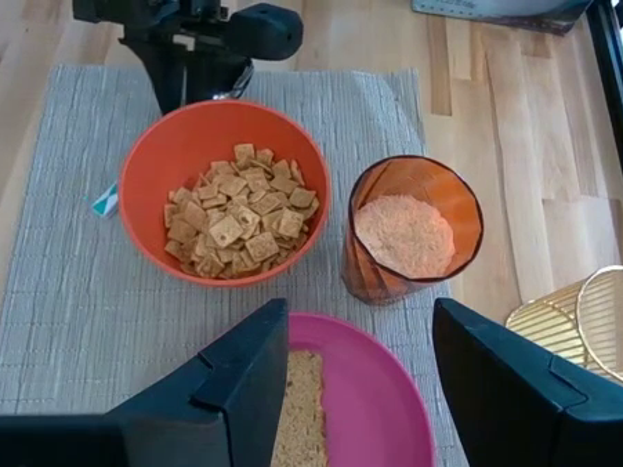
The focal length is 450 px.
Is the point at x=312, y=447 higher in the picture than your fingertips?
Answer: no
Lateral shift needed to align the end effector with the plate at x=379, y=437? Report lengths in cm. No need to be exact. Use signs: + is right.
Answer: +3
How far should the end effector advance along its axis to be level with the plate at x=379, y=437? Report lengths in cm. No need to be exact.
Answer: 17
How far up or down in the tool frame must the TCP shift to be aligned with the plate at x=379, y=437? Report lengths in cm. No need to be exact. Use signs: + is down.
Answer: +19
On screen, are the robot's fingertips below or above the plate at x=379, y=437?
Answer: above
